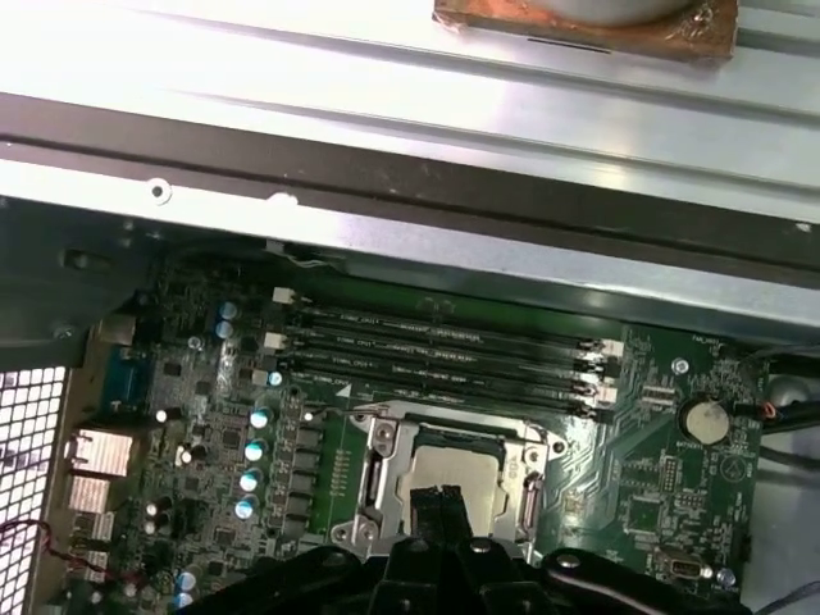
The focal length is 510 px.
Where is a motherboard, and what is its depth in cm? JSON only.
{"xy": [283, 400], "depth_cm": 23.8}
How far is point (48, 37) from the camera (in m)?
0.267
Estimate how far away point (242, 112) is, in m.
0.267
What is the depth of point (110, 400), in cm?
22.9
